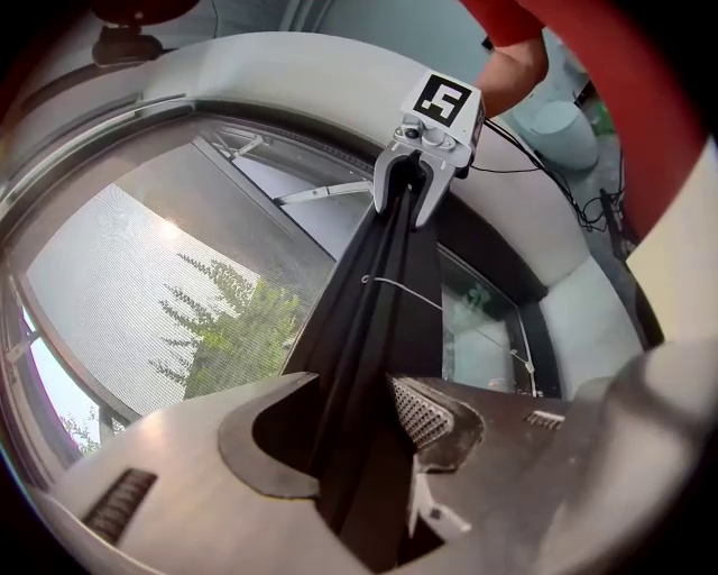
What's the depth of the spot at (502, 253) in this frame?
=> 18.3 inches
How far off is the spot at (502, 253) from the spot at (475, 209)?
=> 7.7 inches
The spot at (475, 209) — depth?
=> 15.7 inches
the spot at (350, 161) vs the spot at (270, 245), which is further away
=> the spot at (270, 245)
Need the camera-distance difference: the spot at (302, 215) minus the spot at (301, 166).
=> 4.5 inches
Please report the distance between the lens and the spot at (347, 286).
=> 4.7 inches
Please give distance of the spot at (270, 245) from the spot at (301, 166).
=> 10.0 inches
